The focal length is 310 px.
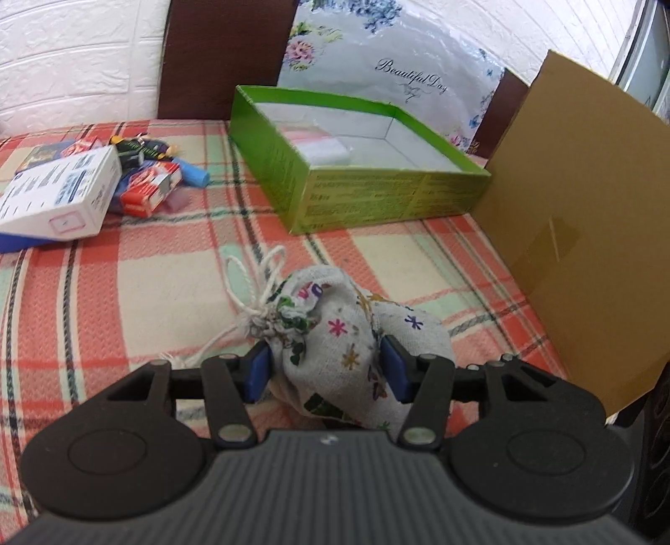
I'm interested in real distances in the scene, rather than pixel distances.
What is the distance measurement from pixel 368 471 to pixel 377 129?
51.1 cm

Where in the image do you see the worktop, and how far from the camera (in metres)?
(126,273), 0.187 metres

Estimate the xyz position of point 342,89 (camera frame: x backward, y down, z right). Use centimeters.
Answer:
(-43.4, -28.7, 2.4)

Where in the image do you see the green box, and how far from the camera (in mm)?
[377, 197], 278 mm

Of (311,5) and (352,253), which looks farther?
(311,5)

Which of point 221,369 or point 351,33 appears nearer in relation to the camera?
point 221,369

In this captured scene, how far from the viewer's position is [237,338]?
0.185 m

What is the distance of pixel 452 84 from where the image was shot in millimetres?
493

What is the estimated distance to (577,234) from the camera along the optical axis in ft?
0.831

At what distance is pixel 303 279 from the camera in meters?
0.130

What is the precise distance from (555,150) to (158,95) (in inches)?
20.16

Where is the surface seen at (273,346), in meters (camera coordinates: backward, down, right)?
(-0.123, 0.030, -0.022)

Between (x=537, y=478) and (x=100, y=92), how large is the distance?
525 mm

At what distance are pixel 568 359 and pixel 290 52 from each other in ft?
1.698

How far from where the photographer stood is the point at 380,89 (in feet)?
1.502

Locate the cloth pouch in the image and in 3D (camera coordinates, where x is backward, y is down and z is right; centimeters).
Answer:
(335, 348), at (-12.0, 3.0, 0.3)

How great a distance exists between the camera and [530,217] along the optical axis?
12.39 inches

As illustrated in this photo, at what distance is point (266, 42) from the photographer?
1.099 feet

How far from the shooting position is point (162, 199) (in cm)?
22.4

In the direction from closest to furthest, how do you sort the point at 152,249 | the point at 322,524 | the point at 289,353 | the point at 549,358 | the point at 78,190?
1. the point at 322,524
2. the point at 289,353
3. the point at 78,190
4. the point at 152,249
5. the point at 549,358
